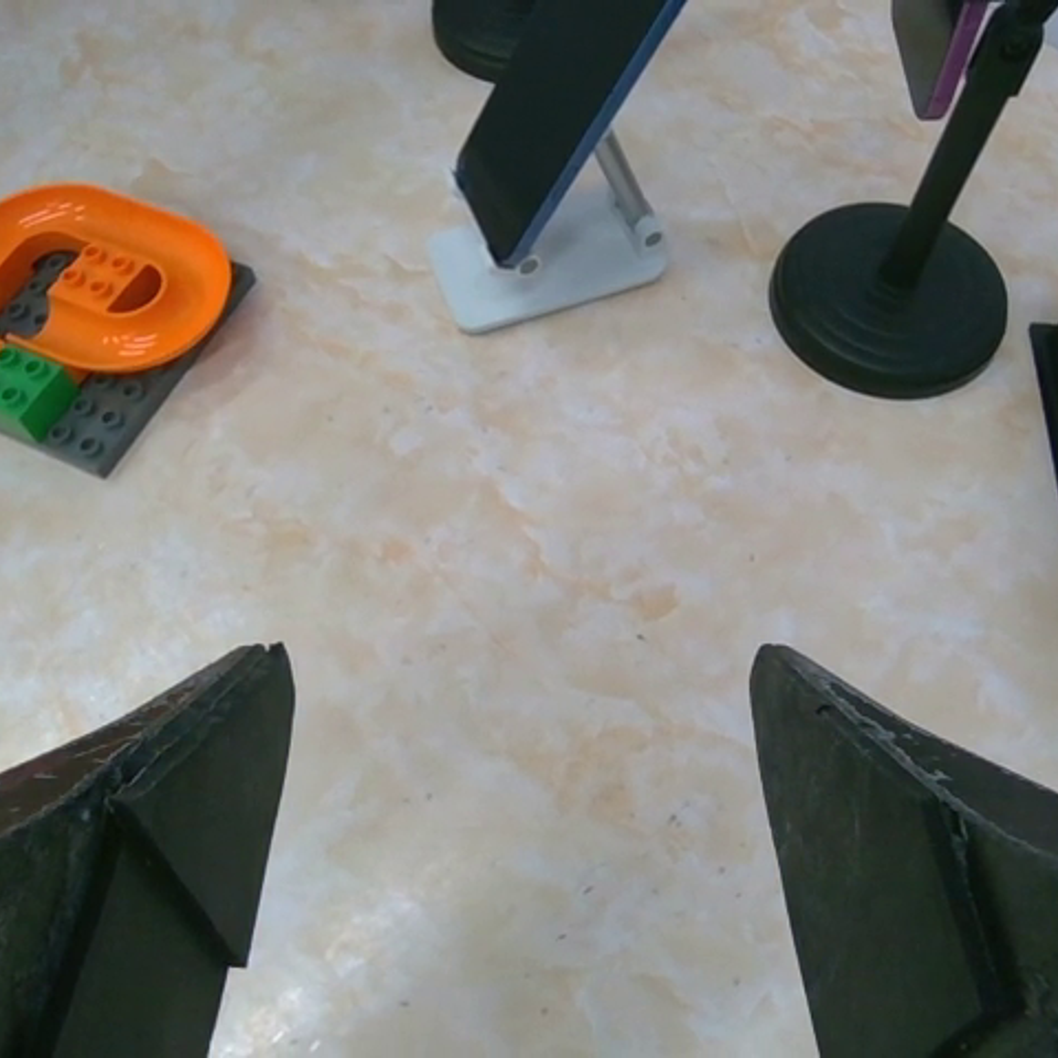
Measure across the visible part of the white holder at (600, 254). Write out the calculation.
Actual span ~ 10.7 cm
Edge pixels: (446, 300), (645, 200)
Apparent span = sqrt((645 - 446)**2 + (300 - 200)**2) = 223 px
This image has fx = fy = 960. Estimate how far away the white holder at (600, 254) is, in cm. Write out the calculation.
Distance = focal length * actual span / apparent span = 960 * 10.7 / 223 = 46.1 cm
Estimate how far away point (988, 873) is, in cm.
7.2
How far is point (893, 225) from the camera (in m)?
0.47
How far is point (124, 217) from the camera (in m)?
0.46
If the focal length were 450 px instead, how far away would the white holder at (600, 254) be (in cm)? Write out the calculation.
Distance = focal length * actual span / apparent span = 450 * 10.7 / 223 = 21.6 cm
